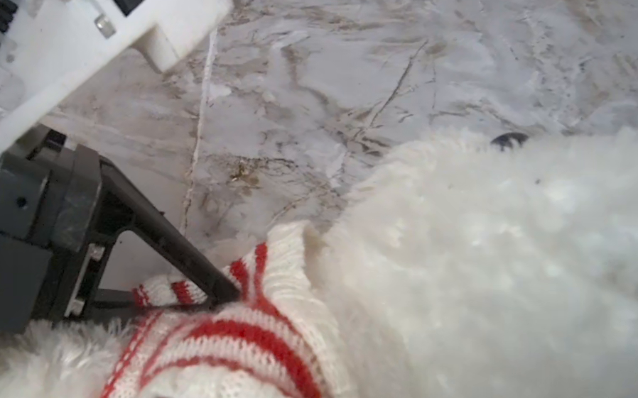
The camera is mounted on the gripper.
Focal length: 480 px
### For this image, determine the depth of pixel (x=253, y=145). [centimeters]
About 32.6 cm.

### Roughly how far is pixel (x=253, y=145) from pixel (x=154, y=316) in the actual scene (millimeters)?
~168 mm

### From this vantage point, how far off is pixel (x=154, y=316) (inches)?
Its depth is about 7.0 in.

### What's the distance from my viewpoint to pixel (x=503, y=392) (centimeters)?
About 16.2 cm.

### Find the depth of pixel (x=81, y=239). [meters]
Roughly 0.124 m.

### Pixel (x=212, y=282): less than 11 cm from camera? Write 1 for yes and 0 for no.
0

